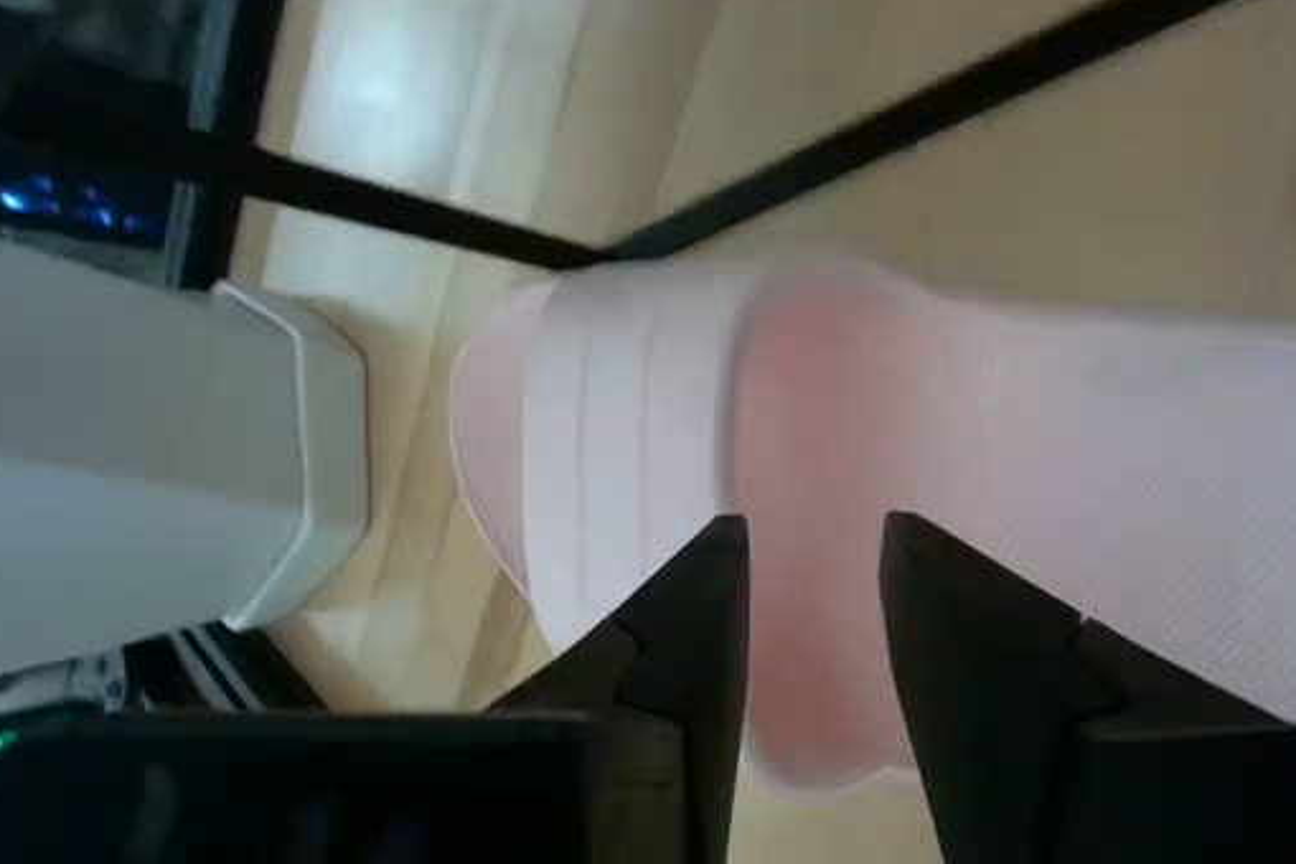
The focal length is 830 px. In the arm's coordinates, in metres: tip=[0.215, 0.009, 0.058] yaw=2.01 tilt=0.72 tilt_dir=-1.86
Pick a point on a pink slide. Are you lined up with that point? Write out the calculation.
Pink slide: at (1241, 481)
Spot straight below the gripper: (963, 539)
Offset right in the picture ≈ 0.049 m
Offset up in the picture ≈ 0.011 m
Picture right, in the arm's axes = (cos(yaw), sin(yaw)) = (cos(2.01), sin(2.01)) = (-0.425, 0.905)
Picture up, in the arm's axes = (-sin(yaw), cos(yaw)) = (-0.905, -0.425)
Move = offset right × picture right + offset up × picture up = 0.049 × (-0.425, 0.905) + 0.011 × (-0.905, -0.425) = (-0.031, 0.040) m
Goal = tip + move = (0.215, 0.009) + (-0.031, 0.040) = (0.184, 0.049) m
Distance to move = √((-0.031)² + 0.040²) = 0.051 m
Lined up (within 0.02 m)? 0.051 ≥ 0.02, so no
